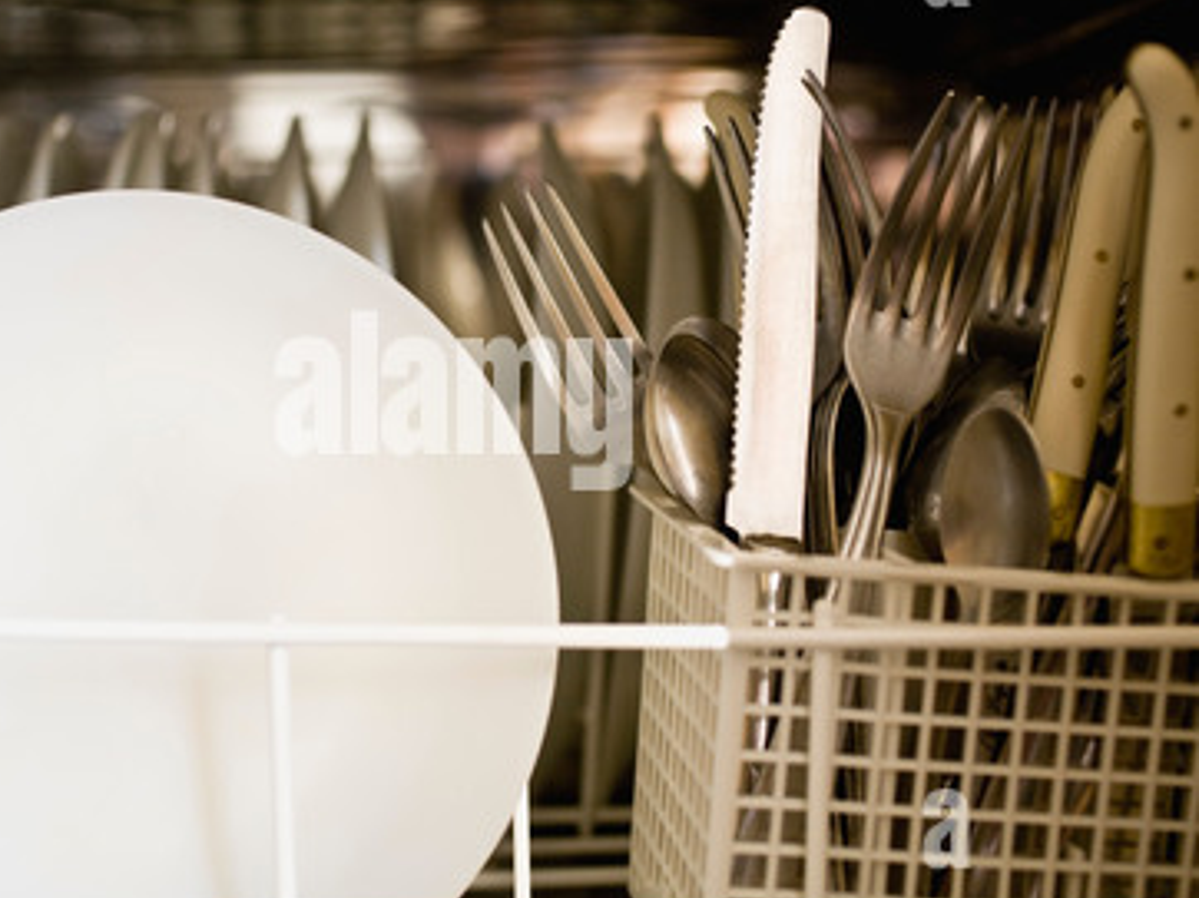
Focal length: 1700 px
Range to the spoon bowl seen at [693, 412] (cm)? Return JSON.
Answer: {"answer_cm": 40.3}
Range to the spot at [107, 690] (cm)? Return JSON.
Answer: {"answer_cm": 37.7}
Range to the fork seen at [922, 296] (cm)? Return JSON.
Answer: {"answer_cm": 37.1}
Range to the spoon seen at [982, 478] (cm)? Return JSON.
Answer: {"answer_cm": 36.1}
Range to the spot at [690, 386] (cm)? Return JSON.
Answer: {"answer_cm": 40.5}
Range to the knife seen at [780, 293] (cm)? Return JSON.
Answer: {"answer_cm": 35.5}
